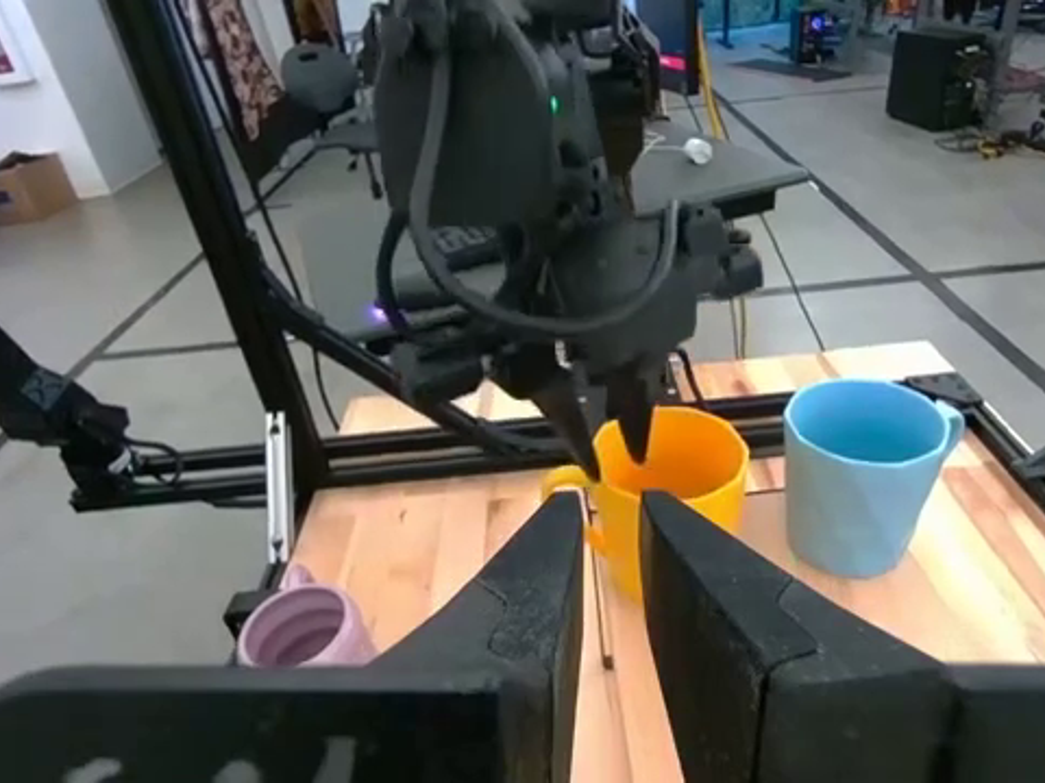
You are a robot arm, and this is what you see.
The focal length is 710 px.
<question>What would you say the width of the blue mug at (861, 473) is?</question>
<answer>Something like 8.6 centimetres.</answer>
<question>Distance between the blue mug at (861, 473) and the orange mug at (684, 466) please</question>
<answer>About 10.5 centimetres, straight-line.</answer>
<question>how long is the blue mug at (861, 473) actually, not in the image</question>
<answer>I'd guess 12.1 centimetres.</answer>
